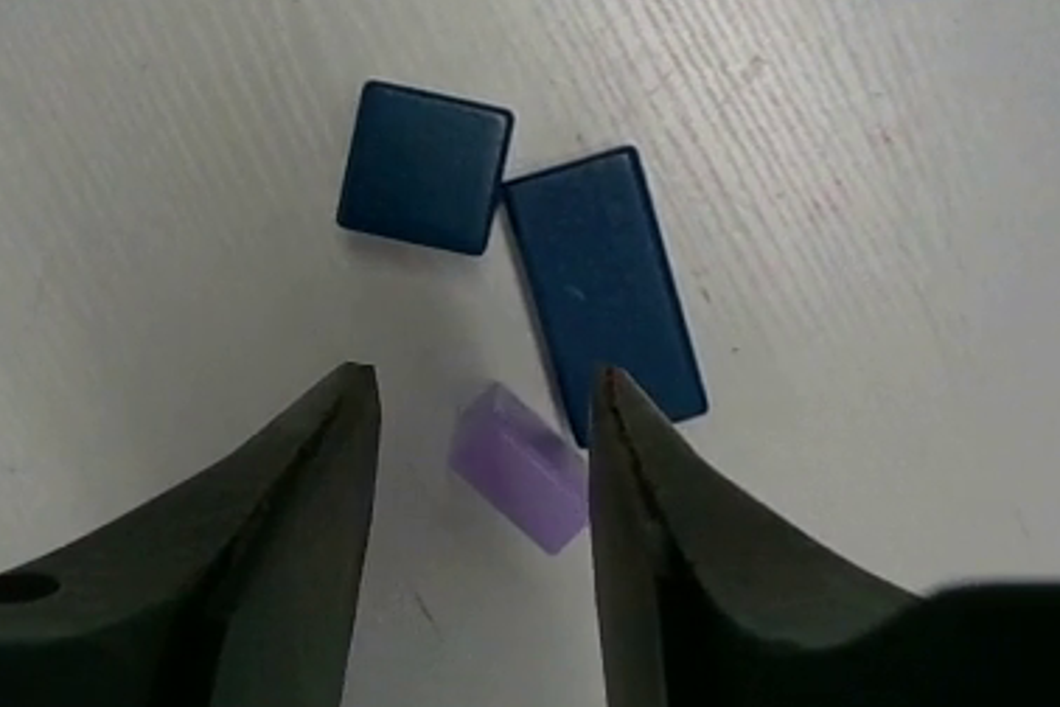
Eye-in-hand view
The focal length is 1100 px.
[request] Give your best guess for how wide the blue cube @ (424, 164) is.
[reply] About 2.9 centimetres.
[request] What is the true 3D distance from the blue cube @ (424, 164) to the purple block @ (511, 453)?
[reply] About 6.0 centimetres.
[request] Range to the purple block @ (511, 453)?
[reply] About 21.9 centimetres.
